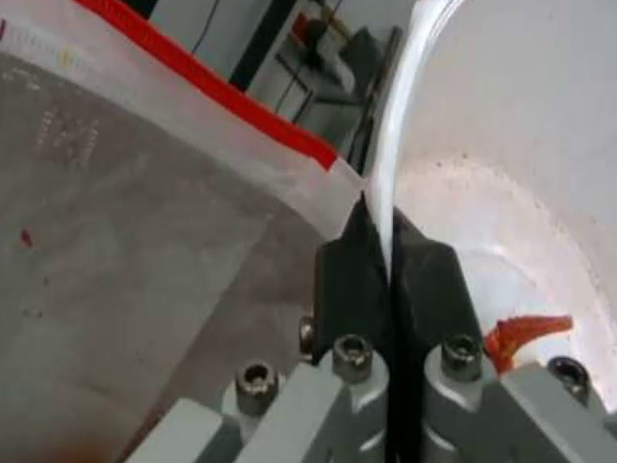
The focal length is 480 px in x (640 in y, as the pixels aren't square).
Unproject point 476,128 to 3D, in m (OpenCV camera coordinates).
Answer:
(0.070, -0.032, 0.194)

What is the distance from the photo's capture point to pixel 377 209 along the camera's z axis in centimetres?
11.9

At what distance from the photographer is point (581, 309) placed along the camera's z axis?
20.9cm

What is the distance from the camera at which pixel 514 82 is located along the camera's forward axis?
18.5 cm

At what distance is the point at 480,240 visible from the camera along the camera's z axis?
0.200 meters

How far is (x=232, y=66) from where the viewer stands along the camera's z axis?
1304mm

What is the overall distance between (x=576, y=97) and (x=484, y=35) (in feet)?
0.165

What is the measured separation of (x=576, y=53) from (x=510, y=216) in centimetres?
5.6

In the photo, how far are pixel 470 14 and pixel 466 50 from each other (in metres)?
0.013

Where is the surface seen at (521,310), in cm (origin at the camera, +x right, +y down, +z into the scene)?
(9.3, 2.6, 20.3)

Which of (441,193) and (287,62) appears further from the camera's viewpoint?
(287,62)

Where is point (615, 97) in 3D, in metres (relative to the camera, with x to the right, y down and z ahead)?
(0.125, -0.041, 0.186)

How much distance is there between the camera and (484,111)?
0.623ft

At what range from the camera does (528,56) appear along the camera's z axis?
180mm

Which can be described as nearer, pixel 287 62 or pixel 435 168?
pixel 435 168

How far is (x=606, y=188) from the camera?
20.2 centimetres

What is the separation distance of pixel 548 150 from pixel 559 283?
0.046m

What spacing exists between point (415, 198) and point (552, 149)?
0.066m

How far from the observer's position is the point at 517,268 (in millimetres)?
205
